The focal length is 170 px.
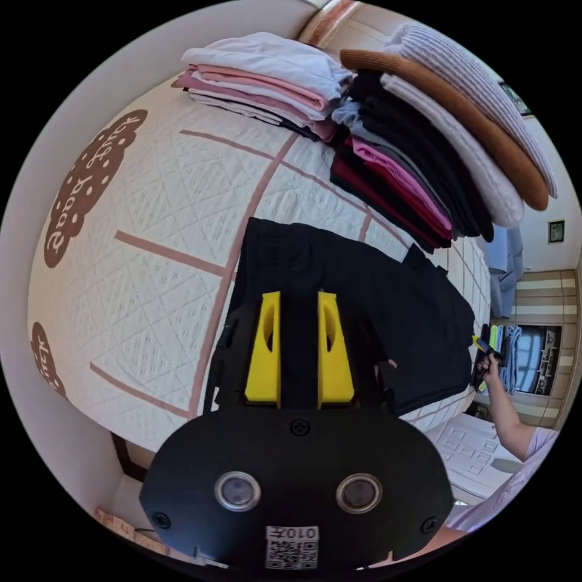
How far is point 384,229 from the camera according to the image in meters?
0.276

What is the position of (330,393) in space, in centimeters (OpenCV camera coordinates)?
(1.6, 4.0, 6.3)

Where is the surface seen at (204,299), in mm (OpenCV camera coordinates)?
(-103, 4, 182)

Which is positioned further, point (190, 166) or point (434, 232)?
point (434, 232)

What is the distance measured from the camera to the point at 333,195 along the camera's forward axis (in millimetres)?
242

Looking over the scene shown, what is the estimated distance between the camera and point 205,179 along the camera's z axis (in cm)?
17.7

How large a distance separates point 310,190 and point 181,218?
0.187 m

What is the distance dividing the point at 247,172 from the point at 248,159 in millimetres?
27

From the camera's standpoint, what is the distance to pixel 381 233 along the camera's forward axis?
0.273 m

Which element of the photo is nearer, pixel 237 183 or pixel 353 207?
pixel 237 183

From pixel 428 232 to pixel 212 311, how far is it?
415 mm

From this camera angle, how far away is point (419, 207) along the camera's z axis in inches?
8.91

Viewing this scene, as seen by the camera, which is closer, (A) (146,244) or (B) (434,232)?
(A) (146,244)

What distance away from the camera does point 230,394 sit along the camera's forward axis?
6.1 cm

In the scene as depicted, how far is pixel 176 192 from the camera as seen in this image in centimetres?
16.5

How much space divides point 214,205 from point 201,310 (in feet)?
0.435

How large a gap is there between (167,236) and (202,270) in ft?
0.215

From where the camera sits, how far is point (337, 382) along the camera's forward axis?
66mm

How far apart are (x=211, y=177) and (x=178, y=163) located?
0.063m

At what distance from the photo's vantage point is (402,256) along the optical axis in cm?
29.3

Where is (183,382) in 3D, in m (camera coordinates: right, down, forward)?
(-0.133, 0.105, 0.165)
